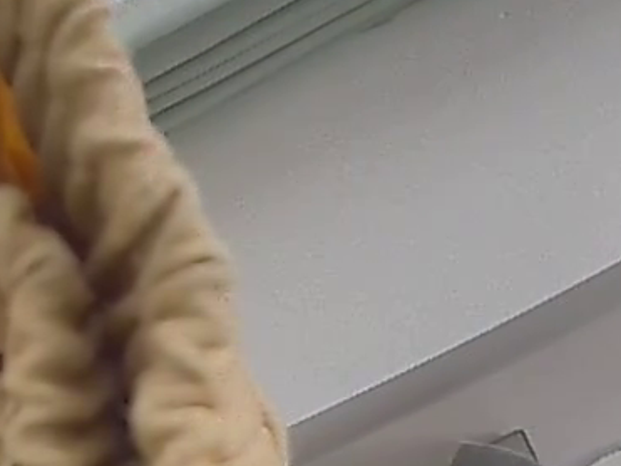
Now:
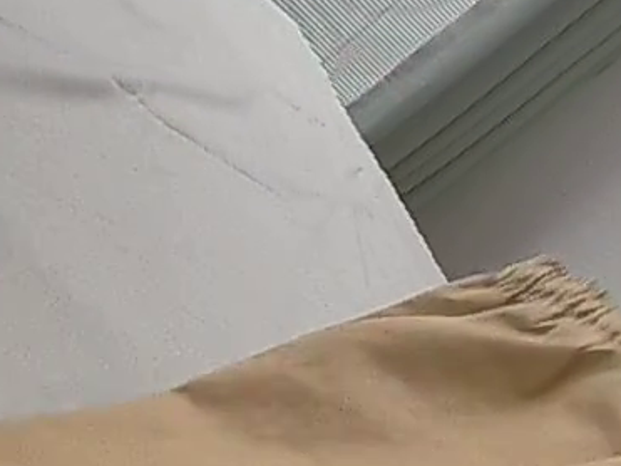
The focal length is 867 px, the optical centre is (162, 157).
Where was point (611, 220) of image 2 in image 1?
[353, 182]
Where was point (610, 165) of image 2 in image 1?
[360, 126]
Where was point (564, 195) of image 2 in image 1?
[309, 149]
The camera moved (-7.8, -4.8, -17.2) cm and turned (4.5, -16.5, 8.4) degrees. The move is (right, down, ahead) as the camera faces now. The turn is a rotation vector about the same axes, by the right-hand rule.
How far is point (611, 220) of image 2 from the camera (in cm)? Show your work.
Match in image 1: (353, 182)
Lens distortion: too large to triangulate
Depth: about 190.8 cm
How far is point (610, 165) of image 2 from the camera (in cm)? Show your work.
Match in image 1: (360, 126)
Lens distortion: too large to triangulate
Depth: about 193.8 cm
